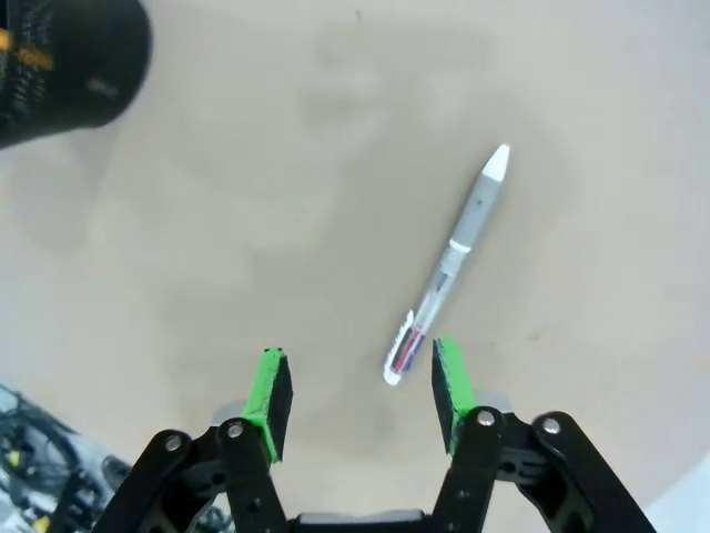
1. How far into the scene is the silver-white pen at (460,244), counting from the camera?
About 18.9 centimetres
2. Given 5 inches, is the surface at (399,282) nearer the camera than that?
No
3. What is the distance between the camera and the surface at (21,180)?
About 19.2 centimetres
